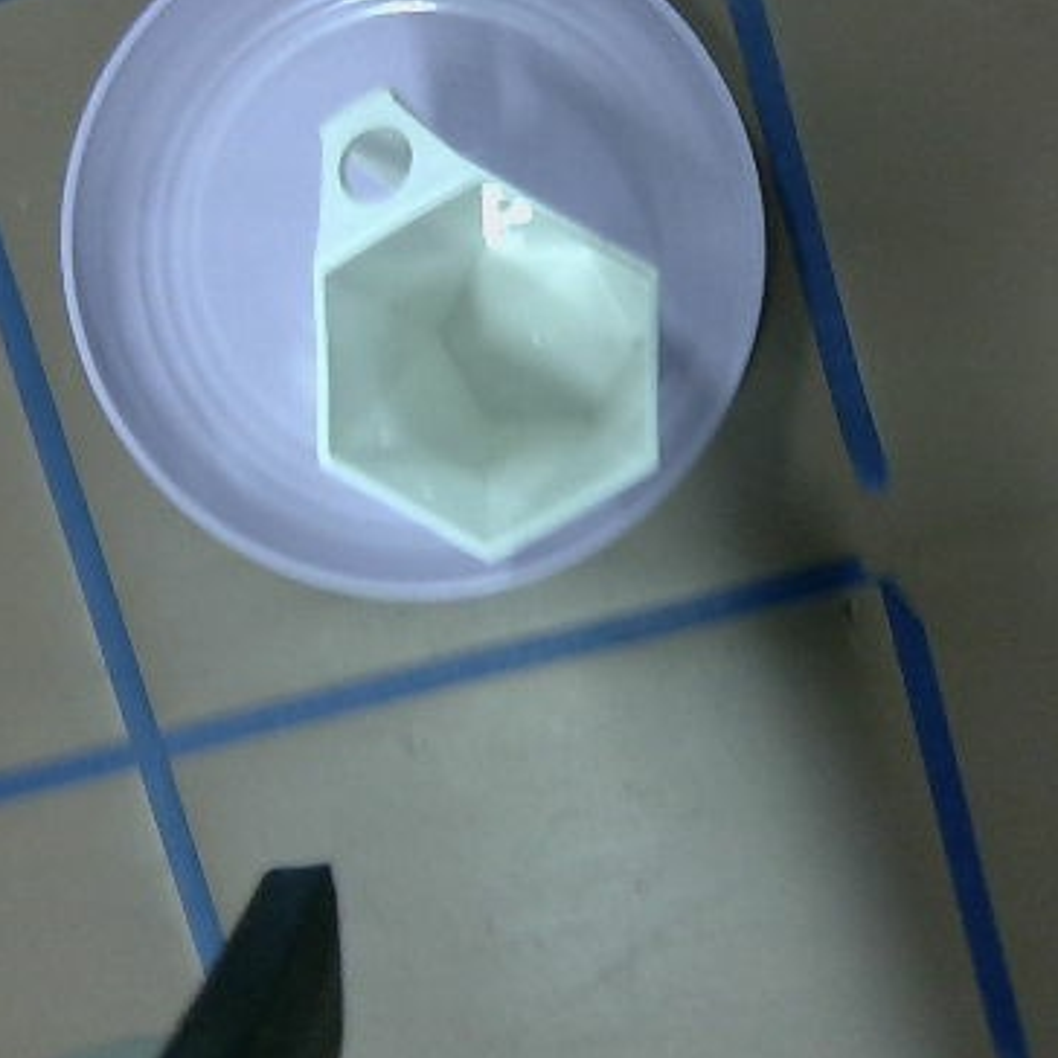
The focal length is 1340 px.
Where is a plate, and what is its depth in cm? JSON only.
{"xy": [193, 277], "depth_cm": 42.6}
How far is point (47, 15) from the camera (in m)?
0.423
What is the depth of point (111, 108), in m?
0.412
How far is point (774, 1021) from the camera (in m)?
0.460
